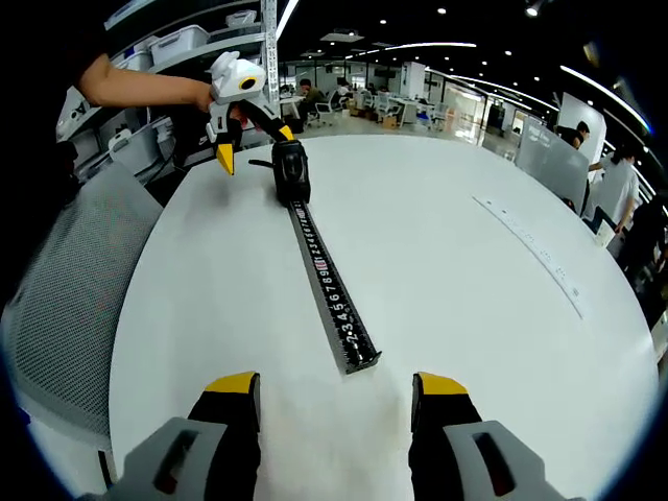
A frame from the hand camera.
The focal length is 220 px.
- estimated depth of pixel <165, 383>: 12.3 centimeters
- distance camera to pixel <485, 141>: 351.2 centimeters
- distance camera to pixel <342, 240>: 24.5 centimeters
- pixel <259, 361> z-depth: 15.0 centimeters
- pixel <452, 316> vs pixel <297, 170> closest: pixel <452, 316>
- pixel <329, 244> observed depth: 23.9 centimeters
